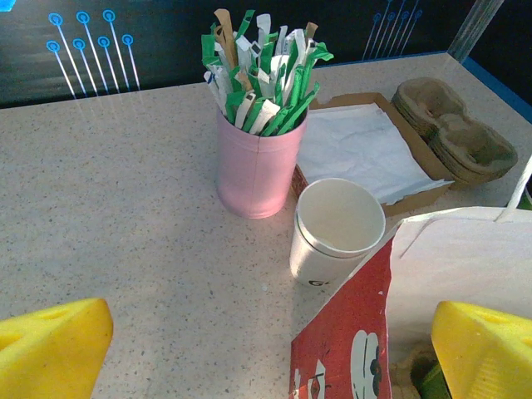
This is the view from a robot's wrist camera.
Distance from the fingertips to the red-and-white gift bag at (x=464, y=253): 154 mm.
From the viewpoint of this photo, the white cup at (x=338, y=220) is 378 mm away.
The TCP must translate sideways to align with the white cup at (x=338, y=220), by 79 mm right.
